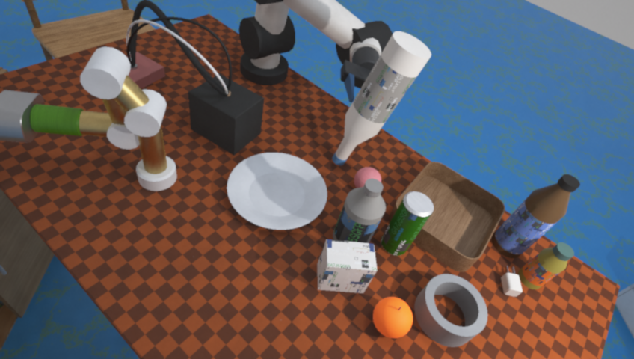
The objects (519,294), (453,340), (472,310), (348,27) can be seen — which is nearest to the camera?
(453,340)

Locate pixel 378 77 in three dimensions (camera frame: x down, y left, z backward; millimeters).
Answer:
(-182, -110, -687)

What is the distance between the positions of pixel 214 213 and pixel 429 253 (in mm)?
419

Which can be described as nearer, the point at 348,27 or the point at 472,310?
the point at 472,310

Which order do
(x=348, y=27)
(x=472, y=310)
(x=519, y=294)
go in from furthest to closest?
(x=348, y=27) → (x=519, y=294) → (x=472, y=310)

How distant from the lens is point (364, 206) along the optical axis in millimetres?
633

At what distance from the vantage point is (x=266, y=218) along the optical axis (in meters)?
0.723

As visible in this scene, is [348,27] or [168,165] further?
[348,27]

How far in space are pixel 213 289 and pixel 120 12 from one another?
170.3 cm

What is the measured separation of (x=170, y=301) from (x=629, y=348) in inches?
77.13

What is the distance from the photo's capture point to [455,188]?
0.870 metres

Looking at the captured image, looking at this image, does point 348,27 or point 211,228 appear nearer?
point 211,228

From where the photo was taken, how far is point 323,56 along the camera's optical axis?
276.6cm

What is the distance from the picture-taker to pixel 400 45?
2.105 ft

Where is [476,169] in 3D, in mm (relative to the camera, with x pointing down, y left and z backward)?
(-59, -930, -2247)

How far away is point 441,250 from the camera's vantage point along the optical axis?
0.724 meters

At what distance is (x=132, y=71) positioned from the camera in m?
0.902

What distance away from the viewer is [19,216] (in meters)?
1.215

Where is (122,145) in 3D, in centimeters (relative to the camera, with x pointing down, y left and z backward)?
(-5.9, 33.5, -66.6)

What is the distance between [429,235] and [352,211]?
0.181 metres

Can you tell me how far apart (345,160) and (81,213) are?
0.516m

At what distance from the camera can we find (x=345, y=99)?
2470 mm

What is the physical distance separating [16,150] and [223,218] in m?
0.418
